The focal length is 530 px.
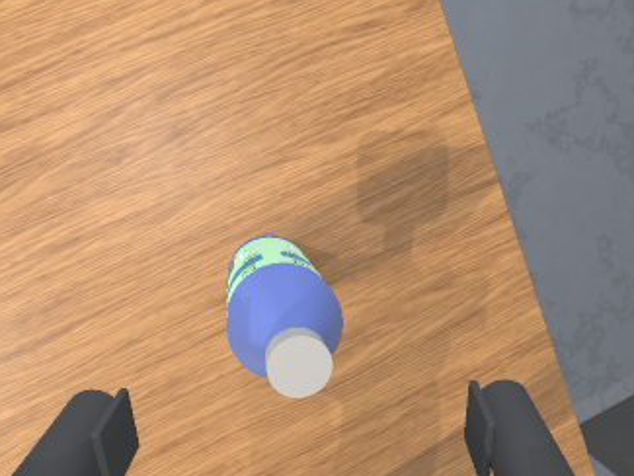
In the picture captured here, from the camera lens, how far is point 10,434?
0.426m

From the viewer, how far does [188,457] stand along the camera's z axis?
451 mm

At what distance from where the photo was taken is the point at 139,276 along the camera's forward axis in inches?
16.74

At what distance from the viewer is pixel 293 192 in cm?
43.5

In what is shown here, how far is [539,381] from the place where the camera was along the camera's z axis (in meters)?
0.495

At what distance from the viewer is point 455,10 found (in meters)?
1.311

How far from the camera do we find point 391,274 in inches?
17.97
